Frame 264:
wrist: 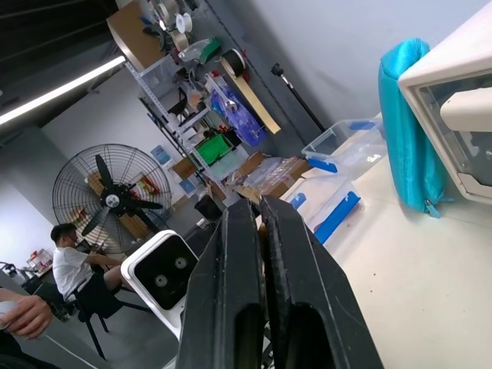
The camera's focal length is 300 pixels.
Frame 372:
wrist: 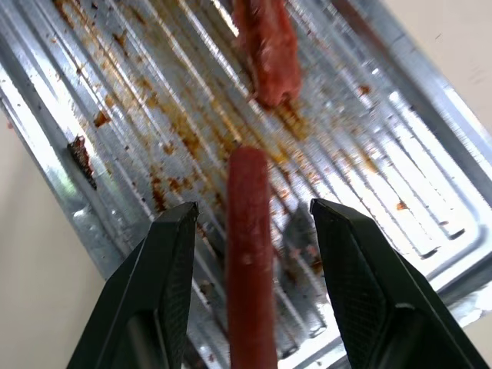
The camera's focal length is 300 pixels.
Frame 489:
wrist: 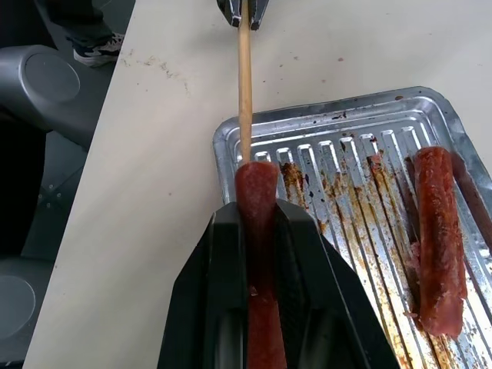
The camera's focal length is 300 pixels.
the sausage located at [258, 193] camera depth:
9 centimetres
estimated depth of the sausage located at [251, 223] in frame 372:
10 centimetres
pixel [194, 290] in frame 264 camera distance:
6 centimetres
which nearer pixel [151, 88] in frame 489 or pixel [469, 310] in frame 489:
Pixel [469, 310] in frame 489
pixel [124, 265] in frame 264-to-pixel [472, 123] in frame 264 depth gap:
4 centimetres
